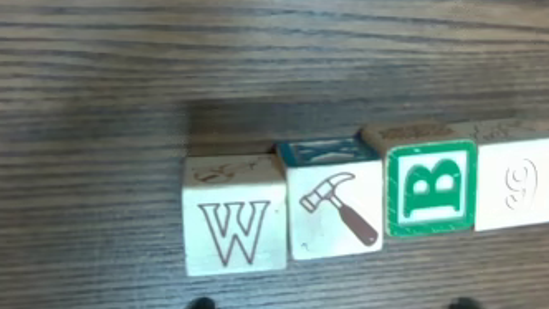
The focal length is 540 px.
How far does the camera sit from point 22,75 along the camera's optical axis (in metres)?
0.170

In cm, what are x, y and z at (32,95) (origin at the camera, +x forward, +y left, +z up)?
(17.2, 7.4, 1.8)

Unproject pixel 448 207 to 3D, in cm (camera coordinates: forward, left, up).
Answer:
(16.6, -5.5, -1.7)

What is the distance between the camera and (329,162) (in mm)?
161

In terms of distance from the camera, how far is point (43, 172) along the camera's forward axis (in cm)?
18.0

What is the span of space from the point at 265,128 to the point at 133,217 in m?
0.054

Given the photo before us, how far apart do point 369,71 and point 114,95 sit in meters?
0.083

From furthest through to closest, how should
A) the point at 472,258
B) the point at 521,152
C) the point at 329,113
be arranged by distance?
the point at 472,258
the point at 329,113
the point at 521,152

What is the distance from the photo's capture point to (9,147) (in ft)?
0.577

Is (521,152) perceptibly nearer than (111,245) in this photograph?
Yes

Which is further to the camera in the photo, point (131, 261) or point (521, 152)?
point (131, 261)

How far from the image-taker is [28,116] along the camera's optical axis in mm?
174

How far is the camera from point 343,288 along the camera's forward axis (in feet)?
0.672

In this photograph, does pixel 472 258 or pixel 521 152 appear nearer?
pixel 521 152

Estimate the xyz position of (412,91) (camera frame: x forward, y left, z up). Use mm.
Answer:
(185, -49, 22)

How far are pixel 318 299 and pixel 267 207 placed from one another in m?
0.063

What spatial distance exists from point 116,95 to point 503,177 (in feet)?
0.411

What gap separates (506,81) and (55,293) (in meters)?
0.175

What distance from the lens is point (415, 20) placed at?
17.8 centimetres

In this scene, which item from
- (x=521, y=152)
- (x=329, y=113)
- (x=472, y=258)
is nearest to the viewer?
(x=521, y=152)

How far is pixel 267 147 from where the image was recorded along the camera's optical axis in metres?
0.185

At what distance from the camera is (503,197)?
0.167 m
